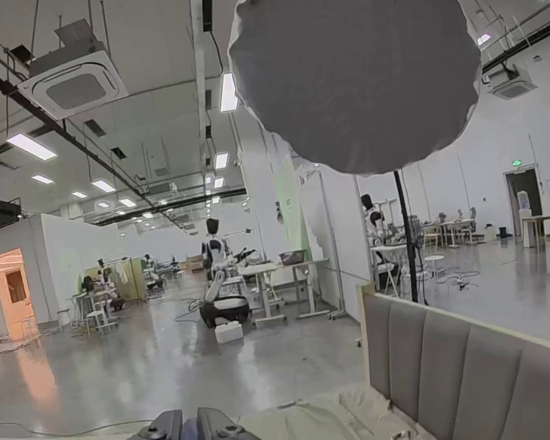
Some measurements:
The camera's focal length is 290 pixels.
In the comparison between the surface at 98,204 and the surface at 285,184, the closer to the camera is the surface at 285,184.
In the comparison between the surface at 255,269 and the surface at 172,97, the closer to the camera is the surface at 255,269.
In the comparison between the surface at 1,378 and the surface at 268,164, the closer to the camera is the surface at 1,378.
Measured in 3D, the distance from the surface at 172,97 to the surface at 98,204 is three hundred forty centimetres.
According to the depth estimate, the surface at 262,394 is one hundred eighty-five centimetres from the camera.
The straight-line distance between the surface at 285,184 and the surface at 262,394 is three hundred six centimetres.
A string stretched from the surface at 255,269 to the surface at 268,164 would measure three hundred four centimetres.
